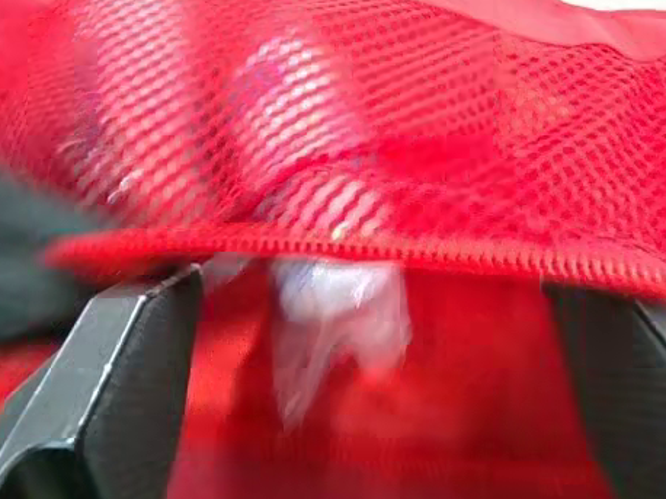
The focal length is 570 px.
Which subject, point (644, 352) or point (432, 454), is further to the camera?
point (432, 454)

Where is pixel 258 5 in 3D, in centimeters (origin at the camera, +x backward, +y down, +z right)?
(-11.9, -5.2, -1.6)

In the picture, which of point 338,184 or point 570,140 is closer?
point 338,184

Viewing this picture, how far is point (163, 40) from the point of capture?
11.3cm

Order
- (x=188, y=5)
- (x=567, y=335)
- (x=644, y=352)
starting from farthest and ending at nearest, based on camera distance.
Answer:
(x=188, y=5) > (x=567, y=335) > (x=644, y=352)

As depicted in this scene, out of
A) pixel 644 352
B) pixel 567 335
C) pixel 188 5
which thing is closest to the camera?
pixel 644 352

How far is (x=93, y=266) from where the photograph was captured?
0.277 ft

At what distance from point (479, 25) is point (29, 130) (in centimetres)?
10.0

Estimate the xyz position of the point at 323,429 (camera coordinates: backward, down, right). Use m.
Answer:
(-0.110, 0.035, -0.002)

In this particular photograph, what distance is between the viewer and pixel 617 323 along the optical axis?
0.08m

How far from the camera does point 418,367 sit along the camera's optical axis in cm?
10.7

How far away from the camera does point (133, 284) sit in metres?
0.08

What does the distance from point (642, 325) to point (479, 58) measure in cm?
6.7

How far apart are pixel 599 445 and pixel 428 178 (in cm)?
4.7

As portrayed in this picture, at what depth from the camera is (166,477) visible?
0.07m

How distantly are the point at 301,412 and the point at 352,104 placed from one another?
5.9 centimetres

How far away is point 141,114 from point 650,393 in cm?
9.3

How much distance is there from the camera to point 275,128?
9.6 centimetres

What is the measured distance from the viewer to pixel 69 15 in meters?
0.13

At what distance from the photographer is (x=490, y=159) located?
101 millimetres

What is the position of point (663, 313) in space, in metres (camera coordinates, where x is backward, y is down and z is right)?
(-0.072, 0.008, 0.041)

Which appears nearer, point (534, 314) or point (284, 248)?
point (284, 248)

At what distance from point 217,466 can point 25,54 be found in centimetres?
11.1
